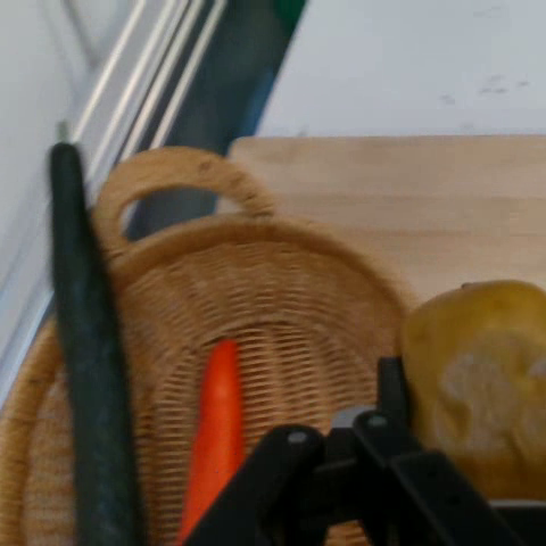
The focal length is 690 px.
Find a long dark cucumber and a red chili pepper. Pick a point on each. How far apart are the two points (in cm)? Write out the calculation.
Long dark cucumber: at (91, 374), depth ≈ 37.3 cm
Red chili pepper: at (215, 432), depth ≈ 40.1 cm
Gap across the image ≈ 7.1 cm
Depth gap = 40.1 − 37.3 = 2.8 cm
Total distance = √(gap across the image² + depth gap²) = √(7.1² + 2.8²) = 7.6 cm
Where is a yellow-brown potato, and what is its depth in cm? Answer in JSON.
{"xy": [502, 381], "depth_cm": 15.0}
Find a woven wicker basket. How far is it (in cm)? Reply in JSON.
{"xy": [307, 284], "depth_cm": 41.7}
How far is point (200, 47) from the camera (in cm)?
61.3
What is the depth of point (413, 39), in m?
0.525
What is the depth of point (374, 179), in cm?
46.7
